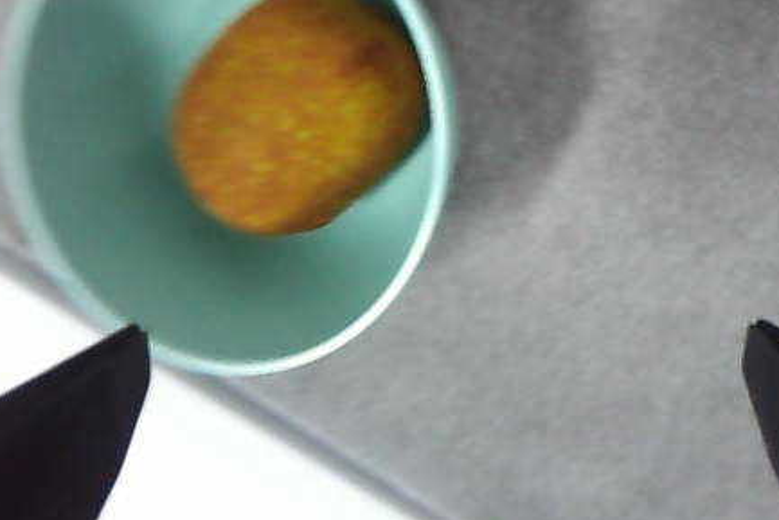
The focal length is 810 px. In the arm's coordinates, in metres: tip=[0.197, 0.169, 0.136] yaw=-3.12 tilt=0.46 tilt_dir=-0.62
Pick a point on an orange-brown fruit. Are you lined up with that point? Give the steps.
Orange-brown fruit: pixel (299, 110)
Spot straight below the gripper: (592, 226)
Gap right in the image ~ -0.062 m
Gap up in the image ~ 0.032 m
Image right, in the arm's axes = (cos(yaw), sin(yaw)) = (cos(-3.12), sin(-3.12)) = (-1.000, -0.022)
Image up, in the arm's axes = (-sin(yaw), cos(yaw)) = (0.022, -1.000)
Move = gap right * image right + gap up * image up = -0.062 * (-1.000, -0.022) + 0.032 * (0.022, -1.000) = (0.063, -0.031) m
New position = tip + move = (0.197, 0.169) + (0.063, -0.031) = (0.260, 0.138) m
Distance to move = sqrt(0.063**2 + (-0.031)**2) = 0.070 m
Lined up (within 0.02 m)? 0.070 >= 0.02, so no
